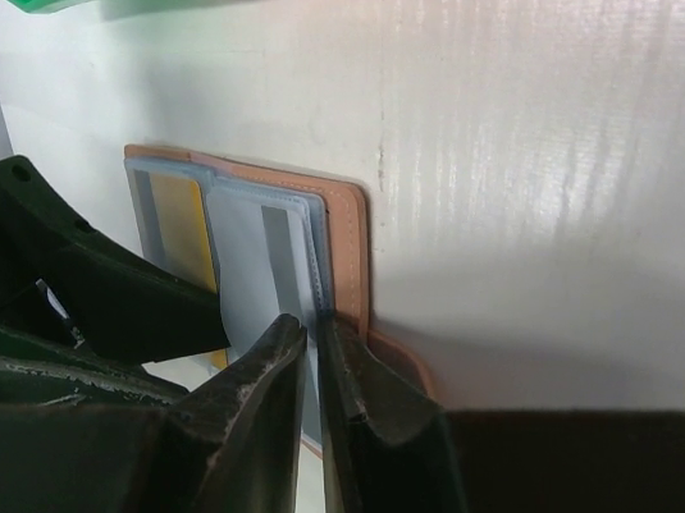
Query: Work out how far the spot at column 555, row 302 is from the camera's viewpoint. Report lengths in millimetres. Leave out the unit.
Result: 96
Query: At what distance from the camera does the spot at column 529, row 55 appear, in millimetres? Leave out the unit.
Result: 88
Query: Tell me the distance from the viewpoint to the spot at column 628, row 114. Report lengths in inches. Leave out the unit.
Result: 3.1
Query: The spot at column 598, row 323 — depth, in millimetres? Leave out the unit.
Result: 91
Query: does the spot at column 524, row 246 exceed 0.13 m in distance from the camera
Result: No
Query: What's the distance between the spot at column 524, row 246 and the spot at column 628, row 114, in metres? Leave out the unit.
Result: 0.029
